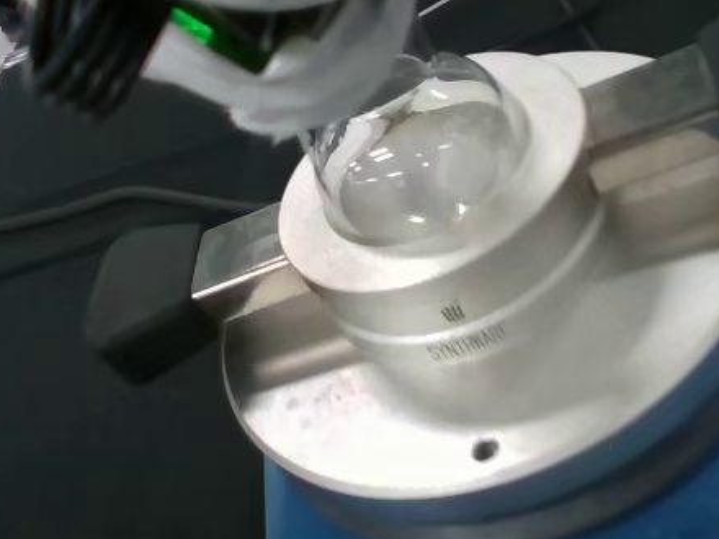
the spot at (700, 516) distance from lens: 21.2 cm
the spot at (5, 147) distance from lens: 61.6 cm
the spot at (126, 108) distance from lens: 58.2 cm
the spot at (646, 124) distance from lens: 21.2 cm
the spot at (499, 160) distance from lens: 21.4 cm
the spot at (530, 490) distance from lens: 20.7 cm
